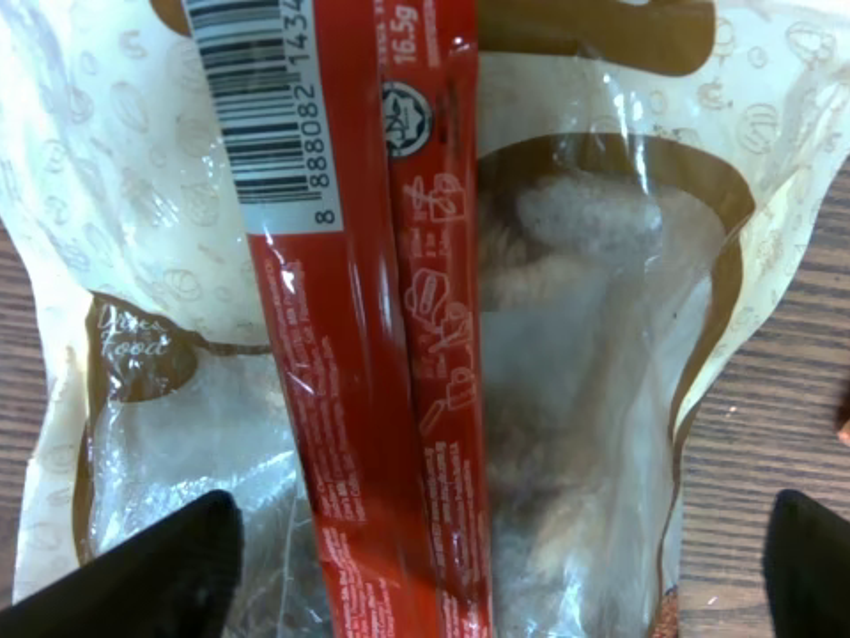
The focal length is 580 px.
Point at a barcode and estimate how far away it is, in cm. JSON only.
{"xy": [254, 38], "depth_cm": 5.7}
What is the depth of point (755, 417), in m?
0.119
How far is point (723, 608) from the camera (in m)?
0.136
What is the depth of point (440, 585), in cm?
7.7
